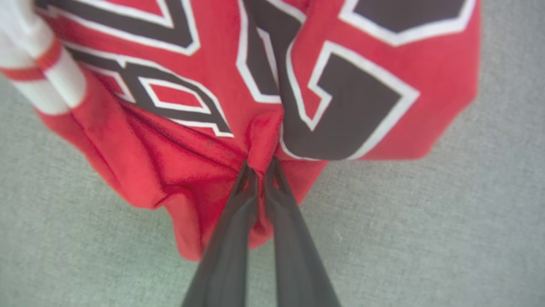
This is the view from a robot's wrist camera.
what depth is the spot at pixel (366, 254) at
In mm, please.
around 109 millimetres
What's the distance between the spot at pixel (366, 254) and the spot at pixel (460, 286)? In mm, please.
around 61 millimetres
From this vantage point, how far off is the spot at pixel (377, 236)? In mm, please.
around 109 millimetres
